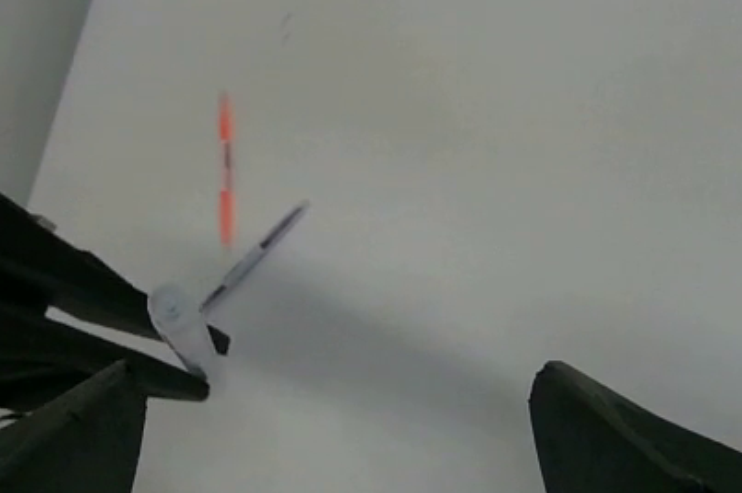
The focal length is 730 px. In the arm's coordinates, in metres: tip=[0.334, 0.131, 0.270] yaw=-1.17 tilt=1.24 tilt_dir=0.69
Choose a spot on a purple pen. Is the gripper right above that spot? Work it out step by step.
Purple pen: at (262, 249)
Going straight down, the gripper lands at: (699, 432)
Error right in the picture ~ -0.305 m
Error up in the picture ~ 0.156 m
Picture right, in the arm's axes = (cos(yaw), sin(yaw)) = (cos(-1.17), sin(-1.17)) = (0.390, -0.921)
Picture up, in the arm's axes = (-sin(yaw), cos(yaw)) = (0.921, 0.390)
Move = error right * picture right + error up * picture up = -0.305 * (0.390, -0.921) + 0.156 * (0.921, 0.390) = (0.025, 0.342) m
Target = tip + move = (0.334, 0.131) + (0.025, 0.342) = (0.359, 0.473) m
Distance to move = sqrt(0.025**2 + 0.342**2) = 0.343 m
Lined up (within 0.02 m)? 0.343 >= 0.02, so no
